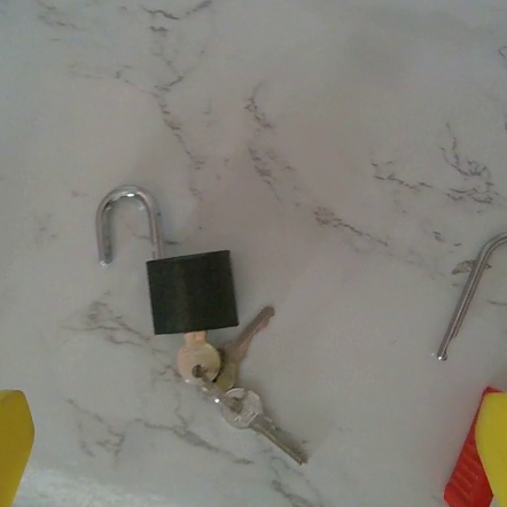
Query: From the camera's view, which side of the red padlock at (463, 481) should you push, right or left, to slide it toward the key at (195, 358)?
Result: right
Query: Explaining to a person looking back at the camera: is the key at (195, 358) on their right or left relative to the red padlock at (463, 481)?
Result: right
Query: A scanner reads this picture one horizontal line at a time, beginning with the bottom line. Which of the black padlock at (190, 293) or the red padlock at (463, 481) does it reach first?
Result: the red padlock
